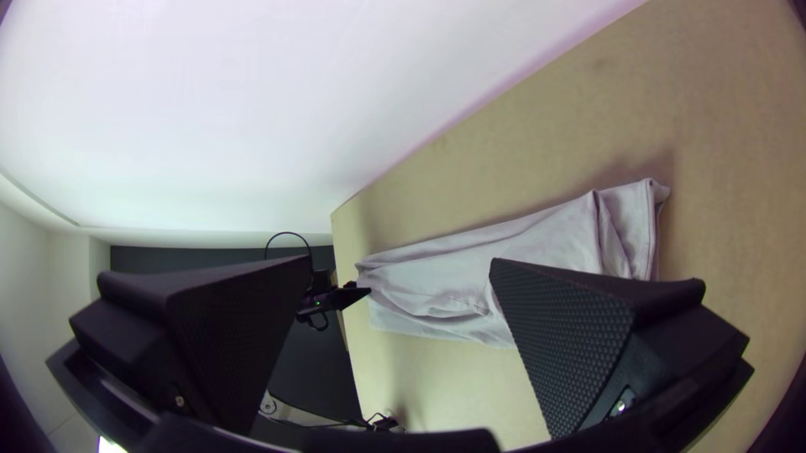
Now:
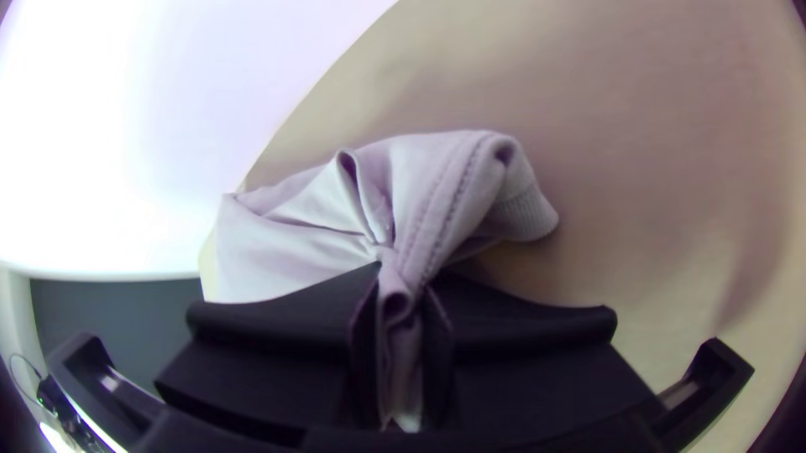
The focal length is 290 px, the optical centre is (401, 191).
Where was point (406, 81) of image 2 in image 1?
[612, 69]
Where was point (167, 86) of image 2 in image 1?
[461, 46]
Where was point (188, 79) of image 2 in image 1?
[478, 45]
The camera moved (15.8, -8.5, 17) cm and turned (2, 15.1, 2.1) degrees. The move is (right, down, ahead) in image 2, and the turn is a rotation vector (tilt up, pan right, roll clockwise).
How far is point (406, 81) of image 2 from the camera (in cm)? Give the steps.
In image 1: (612, 69)
Lens distortion: too large to triangulate
Estimated depth ≈ 12.4 cm
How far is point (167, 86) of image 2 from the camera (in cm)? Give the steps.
In image 1: (461, 46)
Lens distortion: too large to triangulate
Estimated depth ≈ 15.2 cm
